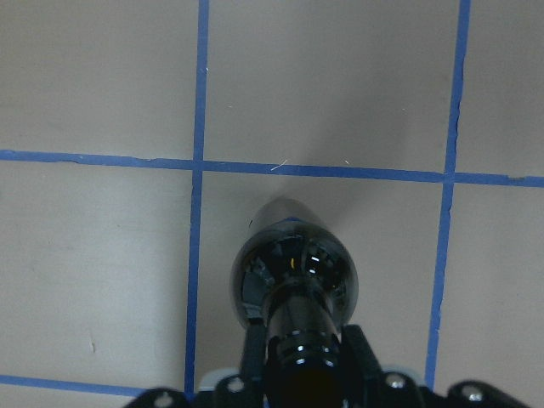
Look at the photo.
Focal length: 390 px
### Which object, pixel x=462, y=389 or pixel x=424, y=189, has more distance to the camera?
Pixel x=424, y=189

### please estimate depth for pixel x=324, y=133
Answer in cm. Round it.
38 cm

### What is the distance between the camera and pixel x=231, y=390, in cm? Round it.
11 cm

### Give me the depth of pixel x=467, y=150. Answer in cm. Round it.
37 cm

### Measure pixel x=33, y=294 to pixel x=467, y=150, straight line. Answer in cm. Round it.
46 cm

